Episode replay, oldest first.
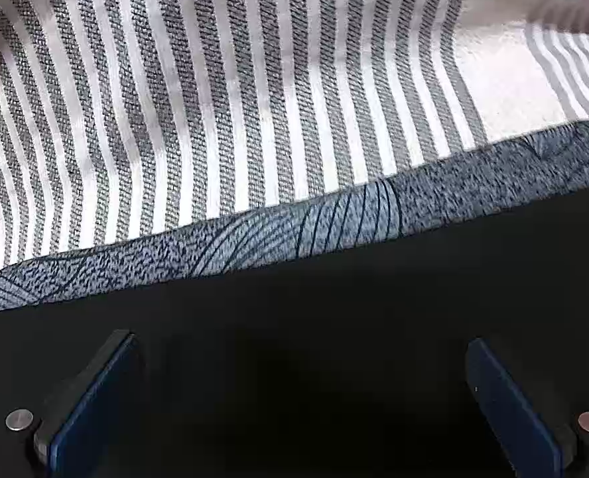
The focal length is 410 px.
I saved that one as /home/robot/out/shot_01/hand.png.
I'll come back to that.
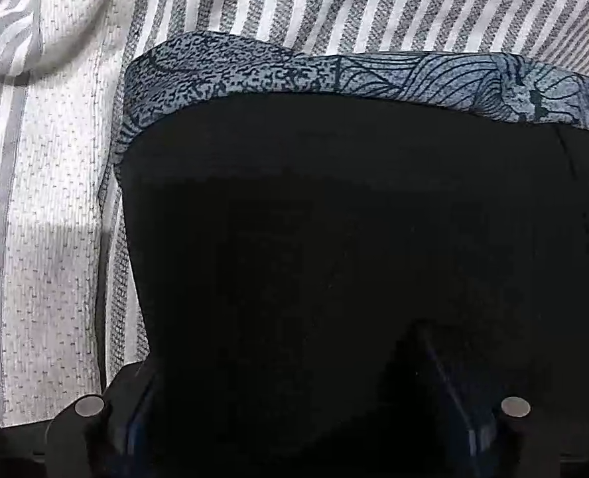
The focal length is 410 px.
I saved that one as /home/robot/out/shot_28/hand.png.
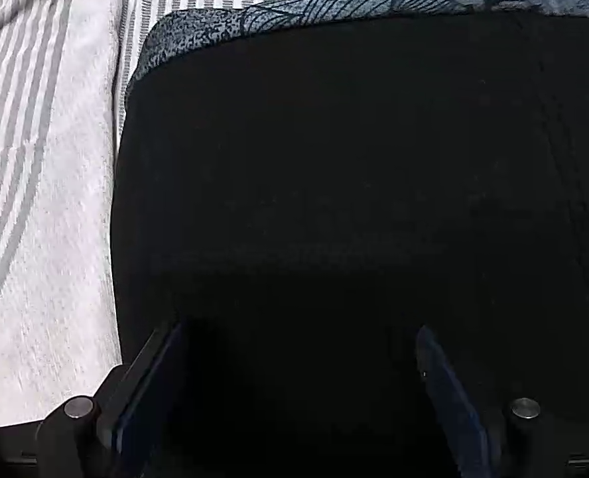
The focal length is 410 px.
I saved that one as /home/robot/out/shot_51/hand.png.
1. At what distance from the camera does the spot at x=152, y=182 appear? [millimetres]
137 millimeters
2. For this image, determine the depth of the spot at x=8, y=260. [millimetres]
211 millimeters
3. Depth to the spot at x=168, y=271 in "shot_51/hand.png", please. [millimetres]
131 millimeters
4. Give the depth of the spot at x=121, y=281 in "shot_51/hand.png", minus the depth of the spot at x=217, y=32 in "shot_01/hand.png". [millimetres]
-23 millimeters
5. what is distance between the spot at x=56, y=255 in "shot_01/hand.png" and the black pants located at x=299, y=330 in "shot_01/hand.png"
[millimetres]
130 millimeters
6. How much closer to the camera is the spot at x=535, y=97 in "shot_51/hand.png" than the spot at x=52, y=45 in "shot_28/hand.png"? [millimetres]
24 millimeters
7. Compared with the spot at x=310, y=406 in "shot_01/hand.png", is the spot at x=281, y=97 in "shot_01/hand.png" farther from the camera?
yes
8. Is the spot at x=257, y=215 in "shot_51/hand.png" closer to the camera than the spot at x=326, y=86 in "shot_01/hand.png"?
yes
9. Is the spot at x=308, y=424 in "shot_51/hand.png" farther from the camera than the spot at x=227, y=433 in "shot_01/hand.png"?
no
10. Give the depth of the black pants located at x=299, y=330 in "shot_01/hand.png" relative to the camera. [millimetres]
173 millimeters
